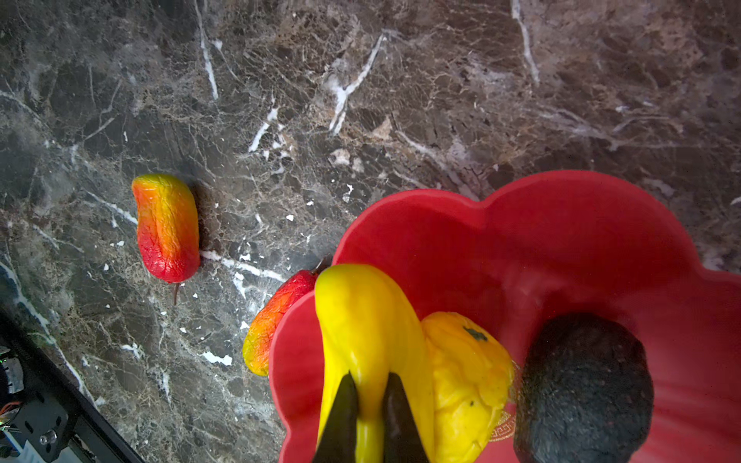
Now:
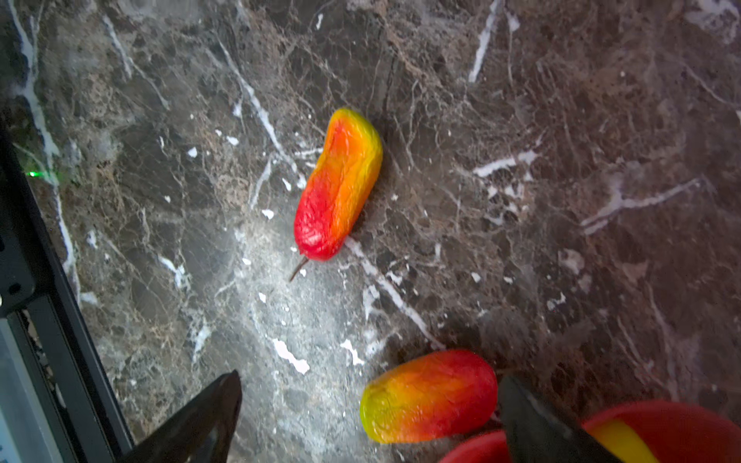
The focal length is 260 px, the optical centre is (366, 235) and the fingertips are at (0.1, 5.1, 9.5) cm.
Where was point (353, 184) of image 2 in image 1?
[162, 217]
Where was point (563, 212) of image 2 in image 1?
[314, 130]
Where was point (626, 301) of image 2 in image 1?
[392, 155]
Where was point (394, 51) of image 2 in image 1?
[169, 118]
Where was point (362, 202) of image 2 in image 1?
[186, 223]
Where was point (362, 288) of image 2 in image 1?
[231, 279]
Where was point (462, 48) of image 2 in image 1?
[200, 84]
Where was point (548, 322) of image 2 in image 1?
[352, 212]
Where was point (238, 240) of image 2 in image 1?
[153, 302]
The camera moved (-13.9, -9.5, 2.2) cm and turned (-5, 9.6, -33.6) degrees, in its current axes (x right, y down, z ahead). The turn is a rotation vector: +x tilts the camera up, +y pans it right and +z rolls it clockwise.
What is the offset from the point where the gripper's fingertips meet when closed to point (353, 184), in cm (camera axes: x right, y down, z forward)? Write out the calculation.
Same point in image 1: (162, 217)
Lens distortion: small
Corrected for the turn = (162, 217) rotated by (5, -9.6, 33.6) degrees = (137, 45)
Disparity in x = 137 - 353 = -216 px
Pixels from centre = 137 - 366 = -229 px
Depth = (focal length * move right - pixels from centre * move ahead) / disparity = (260 * (-13.9) - (-229) * 2.2) / (-216) = (-3614 - (-503.8)) / (-216) = -3110.2 / (-216) = 14.4 cm
Right of the camera = (x - centre x) * depth / focal length = (353 - 366) * 14.4 / 260 = -0.7 cm
Down from the camera = (y - centre y) * depth / focal length = (184 - 235) * 14.4 / 260 = -2.8 cm
From the fingertips = (right, down, depth) - fingertips = (-0.7, -2.8, 14.4) - (0.1, 5.1, 9.5) = (-0.8, -7.9, 4.9) cm
Between the fingers? no
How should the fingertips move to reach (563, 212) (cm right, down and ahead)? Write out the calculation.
Same point in image 1: (314, 130)
Lens distortion: small
Corrected for the turn = (314, 130) rotated by (5, -9.6, 33.6) degrees = (346, 75)
Disparity in x = 346 - 563 = -217 px
Pixels from centre = 346 - 366 = -20 px
Depth = (focal length * move right - pixels from centre * move ahead) / disparity = (260 * (-13.9) - (-20) * 2.2) / (-217) = (-3614 - (-44)) / (-217) = -3570 / (-217) = 16.5 cm
Right of the camera = (x - centre x) * depth / focal length = (563 - 366) * 16.5 / 260 = 12.5 cm
Down from the camera = (y - centre y) * depth / focal length = (212 - 235) * 16.5 / 260 = -1.5 cm
From the fingertips = (right, down, depth) - fingertips = (12.5, -1.5, 16.5) - (0.1, 5.1, 9.5) = (12.4, -6.6, 7.0) cm
Between the fingers? no
